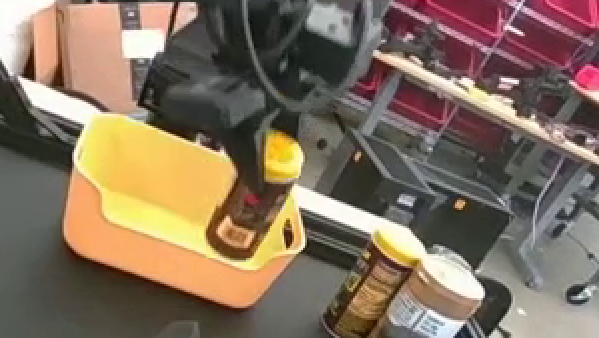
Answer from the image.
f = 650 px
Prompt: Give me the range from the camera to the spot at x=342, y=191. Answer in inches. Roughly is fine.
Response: 101

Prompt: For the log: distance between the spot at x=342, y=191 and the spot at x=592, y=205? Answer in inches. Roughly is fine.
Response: 96

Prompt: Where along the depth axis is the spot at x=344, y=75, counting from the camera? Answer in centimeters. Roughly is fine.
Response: 46

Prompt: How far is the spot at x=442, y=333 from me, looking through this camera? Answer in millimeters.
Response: 539

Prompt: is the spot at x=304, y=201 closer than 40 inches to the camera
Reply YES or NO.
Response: YES

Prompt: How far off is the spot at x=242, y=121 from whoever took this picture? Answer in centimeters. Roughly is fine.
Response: 46

